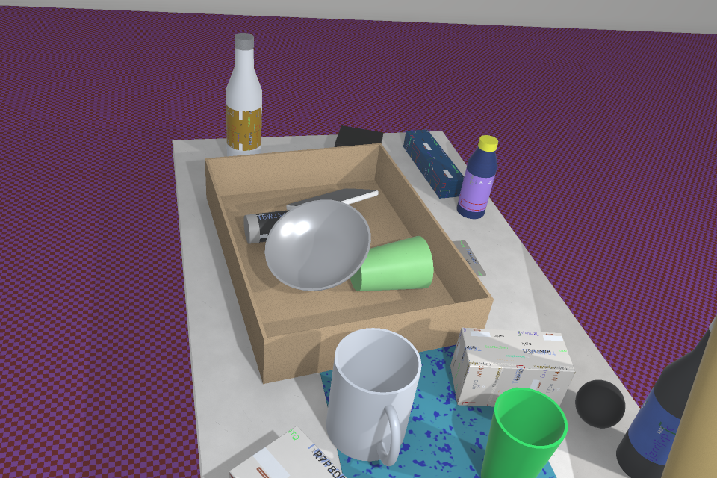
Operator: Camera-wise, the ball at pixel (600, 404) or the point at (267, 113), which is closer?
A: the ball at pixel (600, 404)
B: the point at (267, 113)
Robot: A: the ball at pixel (600, 404)
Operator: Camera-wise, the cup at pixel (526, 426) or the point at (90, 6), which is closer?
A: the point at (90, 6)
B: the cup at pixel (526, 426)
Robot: B: the cup at pixel (526, 426)
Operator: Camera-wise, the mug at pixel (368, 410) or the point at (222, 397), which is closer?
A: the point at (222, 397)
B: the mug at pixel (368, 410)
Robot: B: the mug at pixel (368, 410)
